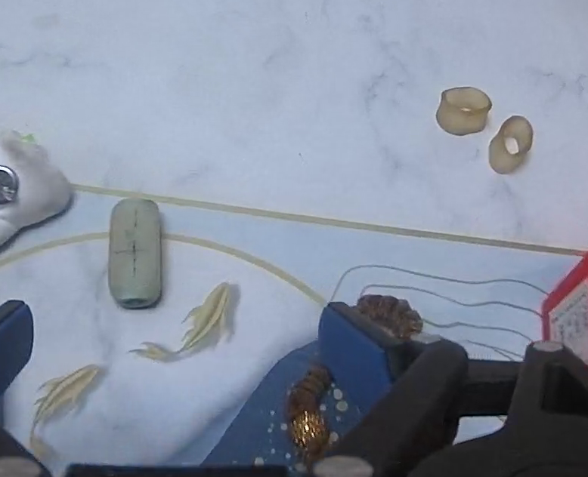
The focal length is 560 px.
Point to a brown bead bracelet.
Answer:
(388, 310)

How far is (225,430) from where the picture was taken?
221 millimetres

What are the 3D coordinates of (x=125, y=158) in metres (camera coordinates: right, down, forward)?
(-0.088, -0.042, 0.284)

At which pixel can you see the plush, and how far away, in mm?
(10, 189), 236 mm

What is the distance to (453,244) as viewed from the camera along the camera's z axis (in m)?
0.28

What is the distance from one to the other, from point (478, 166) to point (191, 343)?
0.18 meters

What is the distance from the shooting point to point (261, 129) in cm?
30.2

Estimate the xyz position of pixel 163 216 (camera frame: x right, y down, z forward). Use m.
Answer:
(-0.063, -0.011, 0.269)

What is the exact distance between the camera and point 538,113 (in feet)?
1.09

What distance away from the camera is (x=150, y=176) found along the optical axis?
0.920 ft

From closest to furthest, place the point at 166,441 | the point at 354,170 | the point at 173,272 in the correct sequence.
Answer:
1. the point at 166,441
2. the point at 173,272
3. the point at 354,170

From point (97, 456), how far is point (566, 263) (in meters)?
0.24

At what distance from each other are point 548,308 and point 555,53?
8.26 inches

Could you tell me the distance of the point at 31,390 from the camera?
217 millimetres

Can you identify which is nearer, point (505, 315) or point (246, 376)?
point (246, 376)

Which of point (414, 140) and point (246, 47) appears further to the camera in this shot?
point (246, 47)

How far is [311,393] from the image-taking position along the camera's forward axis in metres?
0.22

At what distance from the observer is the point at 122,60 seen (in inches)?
12.68

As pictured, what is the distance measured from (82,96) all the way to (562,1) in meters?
0.38
